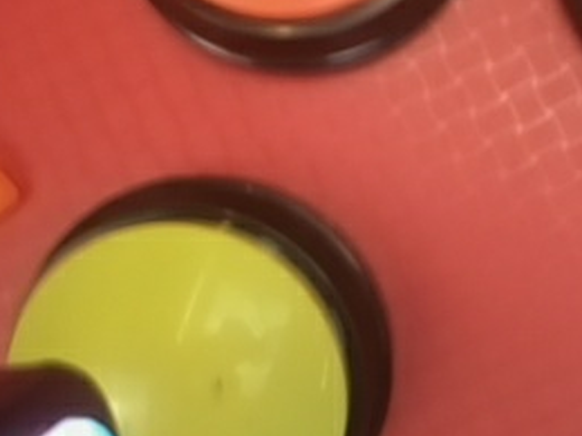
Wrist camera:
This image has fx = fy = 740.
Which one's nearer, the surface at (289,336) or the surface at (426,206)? surface at (289,336)
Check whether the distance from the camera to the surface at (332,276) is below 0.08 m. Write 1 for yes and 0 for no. 0
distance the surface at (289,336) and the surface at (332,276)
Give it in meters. 0.018
